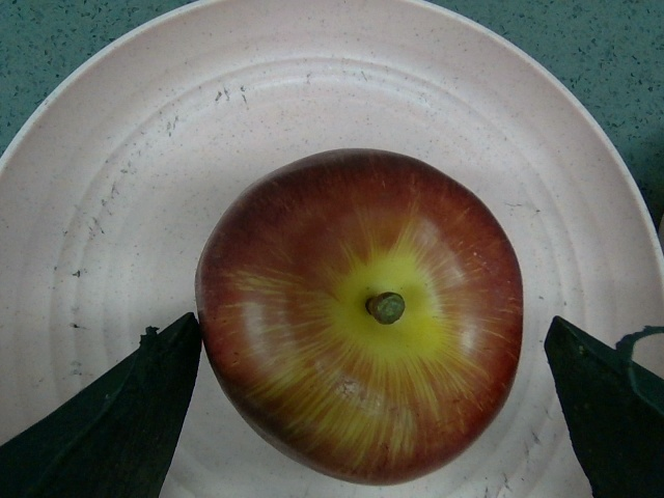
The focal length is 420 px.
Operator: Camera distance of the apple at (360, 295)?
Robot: Roughly 3.1 inches
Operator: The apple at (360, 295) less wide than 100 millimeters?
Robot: Yep
